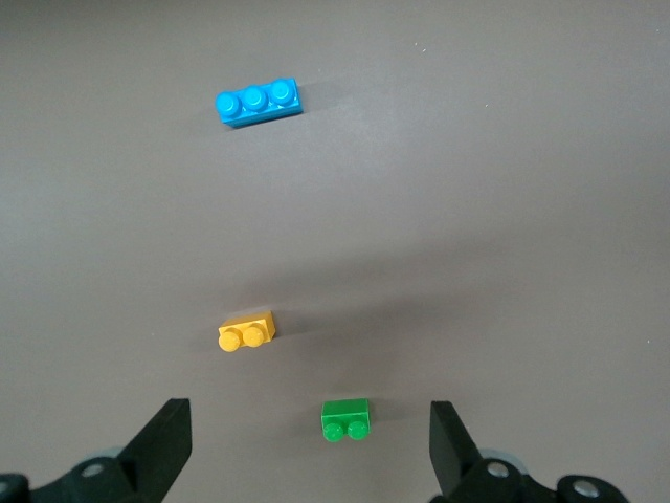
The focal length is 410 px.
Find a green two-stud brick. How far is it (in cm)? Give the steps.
Location: (345, 420)
Endpoints: (321, 421), (369, 418)
Size in pixels = sqrt((369 - 321)**2 + (421 - 418)**2) = 48 px
Real size ~ 6.3 cm
Depth = focal length * real size / size in pixels = 410 * 6.3 / 48 = 53.8 cm
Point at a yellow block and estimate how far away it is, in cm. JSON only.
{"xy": [247, 333], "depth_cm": 50.0}
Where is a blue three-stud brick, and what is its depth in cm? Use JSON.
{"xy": [259, 102], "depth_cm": 45.8}
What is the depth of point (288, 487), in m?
0.597
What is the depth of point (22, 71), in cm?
50.9
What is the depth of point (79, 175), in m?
0.529
